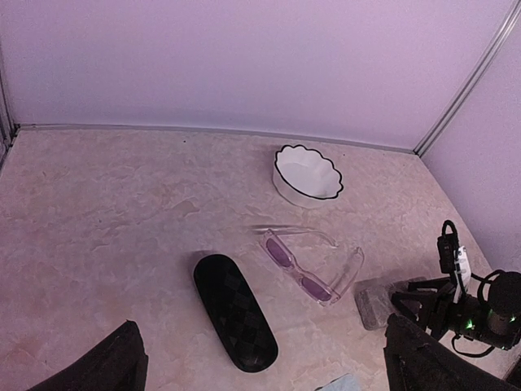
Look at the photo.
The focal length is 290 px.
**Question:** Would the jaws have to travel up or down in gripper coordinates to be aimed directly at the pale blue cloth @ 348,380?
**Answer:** Move the gripper down.

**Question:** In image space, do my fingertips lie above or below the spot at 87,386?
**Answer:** In the picture, the fingertips are above the spot at 87,386.

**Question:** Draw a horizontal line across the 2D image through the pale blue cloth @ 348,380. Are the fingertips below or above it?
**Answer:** In the 2D image, the fingertips are above the pale blue cloth @ 348,380.

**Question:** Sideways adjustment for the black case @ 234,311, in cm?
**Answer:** Probably 3.3 cm left.

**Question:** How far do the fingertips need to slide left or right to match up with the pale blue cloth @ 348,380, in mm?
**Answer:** 120 mm right, approximately.

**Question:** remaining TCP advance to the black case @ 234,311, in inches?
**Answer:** About 6.5 in along the axis.

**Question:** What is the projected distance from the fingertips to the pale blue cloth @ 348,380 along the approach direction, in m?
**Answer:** 0.121 m forward.

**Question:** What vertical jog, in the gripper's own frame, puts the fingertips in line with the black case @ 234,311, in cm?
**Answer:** Move the gripper 17.6 cm down.

